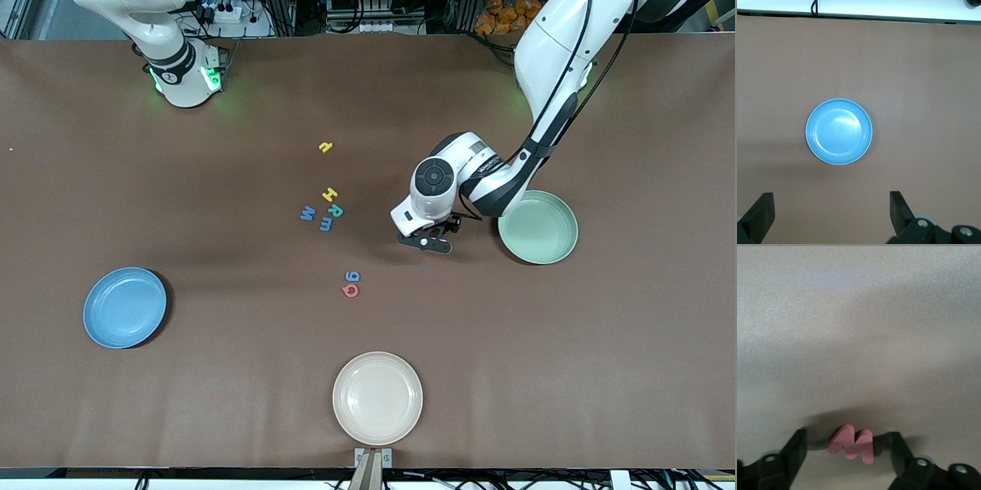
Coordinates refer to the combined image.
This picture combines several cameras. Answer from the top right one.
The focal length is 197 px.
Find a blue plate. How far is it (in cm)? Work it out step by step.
Location: (840, 131)
Edge pixels: (805, 131), (872, 131)
Span in the image = 872 - 805 = 67 px
True span ≈ 19.8 cm
Distance = focal length · true span / span in the image = 197 · 19.8 / 67 = 58.2 cm
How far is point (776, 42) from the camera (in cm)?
60.7
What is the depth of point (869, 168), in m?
0.606
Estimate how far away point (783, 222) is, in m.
0.601
